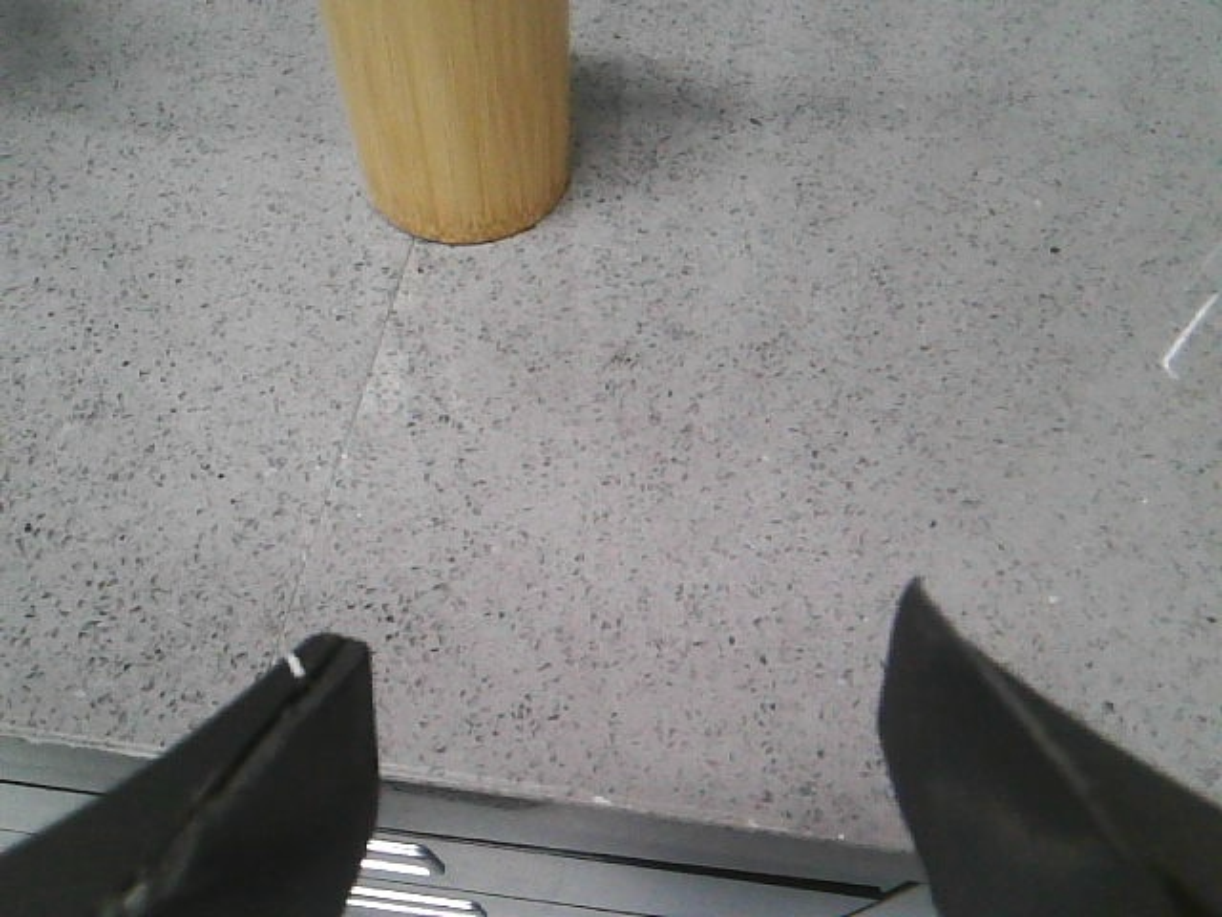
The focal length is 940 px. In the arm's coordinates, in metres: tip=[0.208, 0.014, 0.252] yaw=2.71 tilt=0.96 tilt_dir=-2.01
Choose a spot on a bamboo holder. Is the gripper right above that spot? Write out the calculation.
Bamboo holder: pixel (451, 85)
Going straight down, the gripper lands at: (631, 892)
Gap right in the image ≈ -0.048 m
Gap up in the image ≈ 0.215 m
Image right, in the arm's axes = (cos(yaw), sin(yaw)) = (cos(2.71), sin(2.71)) = (-0.908, 0.418)
Image up, in the arm's axes = (-sin(yaw), cos(yaw)) = (-0.418, -0.908)
Move = gap right · image right + gap up · image up = -0.048 · (-0.908, 0.418) + 0.215 · (-0.418, -0.908) = (-0.046, -0.215) m
Target = tip + move = (0.208, 0.014) + (-0.046, -0.215) = (0.162, -0.201) m
Distance to move = √((-0.046)² + (-0.215)²) = 0.220 m
Lined up (within 0.02 m)? 0.220 ≥ 0.02, so no
